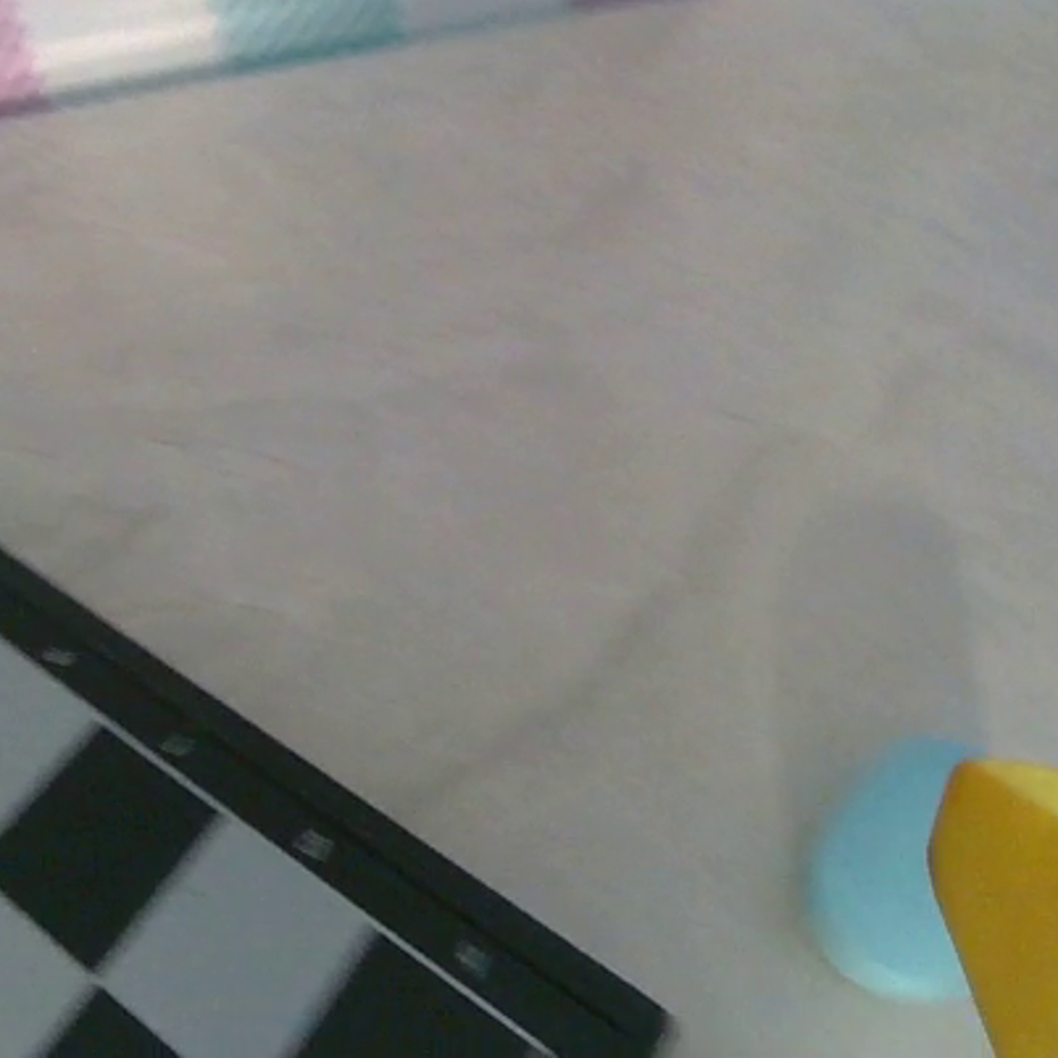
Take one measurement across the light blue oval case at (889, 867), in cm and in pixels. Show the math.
True size ≈ 5.4 cm
Edges: (886, 995), (892, 745)
Size in pixels = √((892 - 886)² + (995 - 745)²) = 250 px
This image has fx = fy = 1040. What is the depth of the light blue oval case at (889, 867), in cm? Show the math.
Distance = focal length × true size / size in pixels = 1040 × 5.4 / 250 = 22.5 cm
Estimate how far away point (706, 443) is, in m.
0.33
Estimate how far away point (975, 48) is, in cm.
47.0
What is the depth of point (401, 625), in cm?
29.7
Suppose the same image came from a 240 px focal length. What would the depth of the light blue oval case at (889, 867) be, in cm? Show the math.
Distance = focal length × true size / size in pixels = 240 × 5.4 / 250 = 5.2 cm
